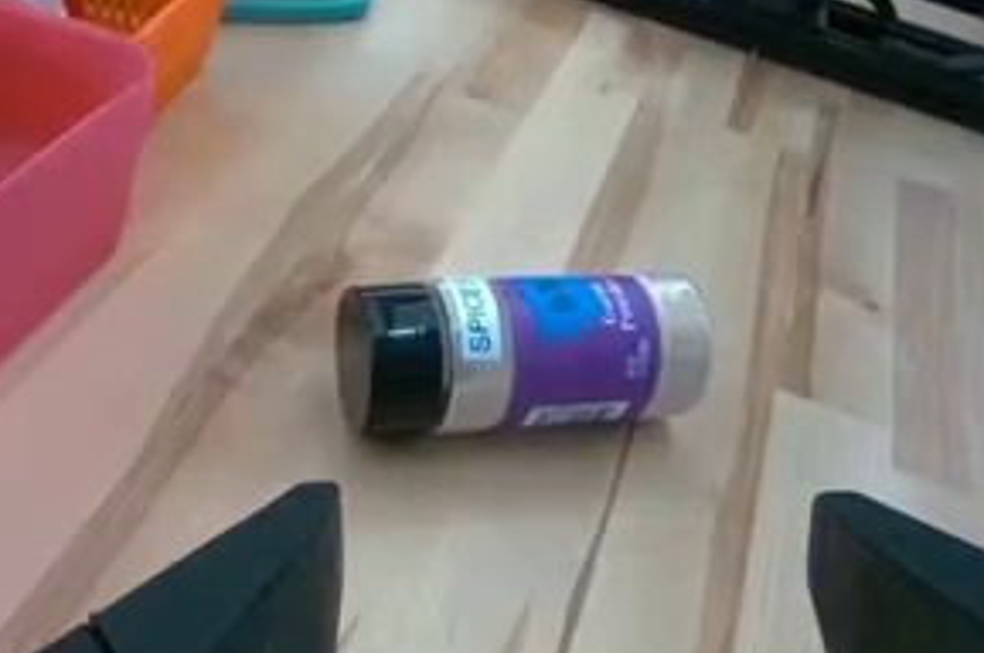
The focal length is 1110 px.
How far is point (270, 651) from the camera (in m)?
0.082
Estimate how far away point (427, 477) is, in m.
0.331
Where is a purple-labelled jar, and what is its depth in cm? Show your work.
Pixel: (522, 355)
Edge pixels: (339, 365), (709, 337)
Span in pixels = √((709 - 339)² + (365 - 337)²) = 371 px
Actual span ≈ 11.4 cm
Distance from the camera = focal length × actual span / span in pixels = 1110 × 11.4 / 371 = 34.1 cm
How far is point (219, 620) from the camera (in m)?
0.076
